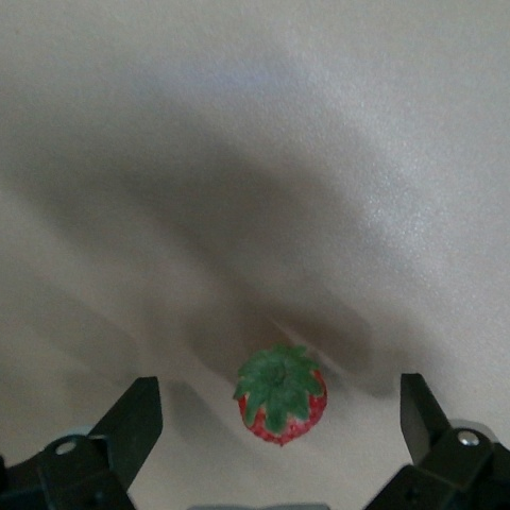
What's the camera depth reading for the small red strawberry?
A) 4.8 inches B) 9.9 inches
A
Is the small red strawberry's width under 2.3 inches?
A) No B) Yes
B
